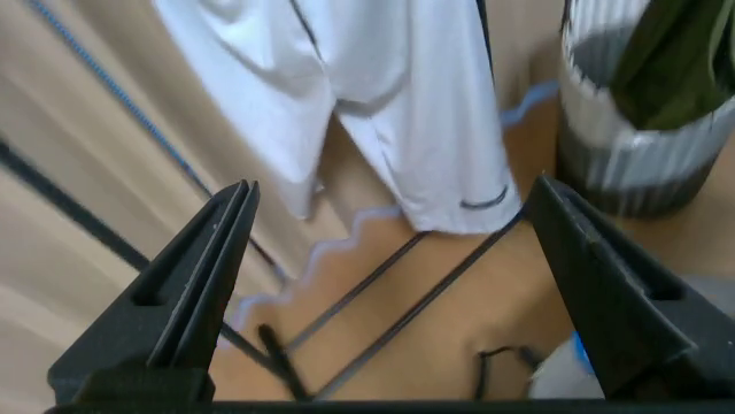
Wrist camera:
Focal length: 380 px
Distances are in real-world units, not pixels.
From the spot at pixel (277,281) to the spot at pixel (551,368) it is 72 centimeters.
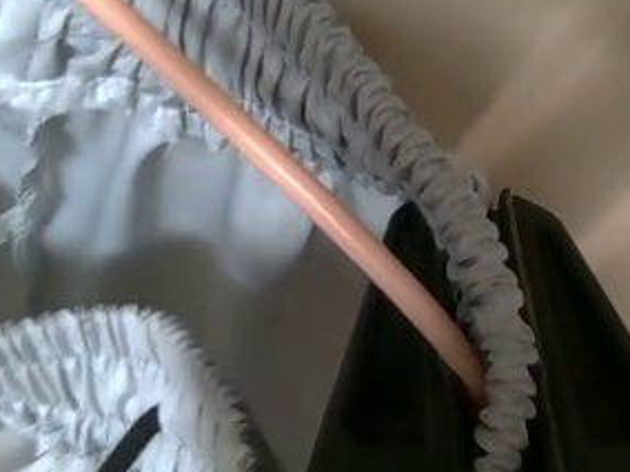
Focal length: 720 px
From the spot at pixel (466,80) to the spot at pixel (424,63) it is 3 centimeters.
